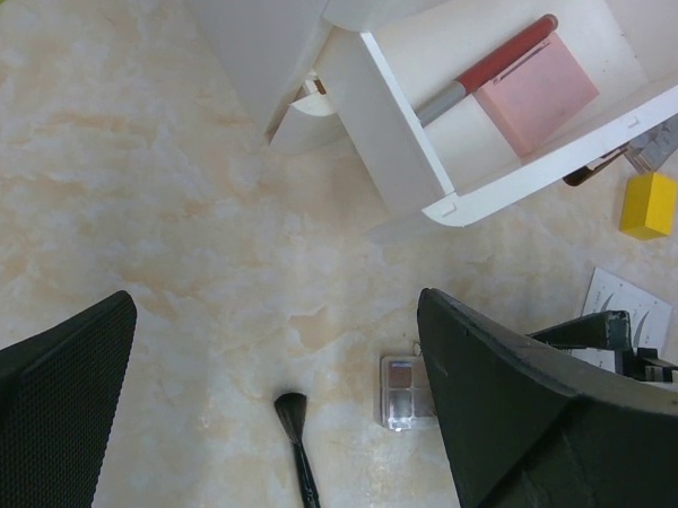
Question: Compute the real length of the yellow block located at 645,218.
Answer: Roughly 5.7 cm.

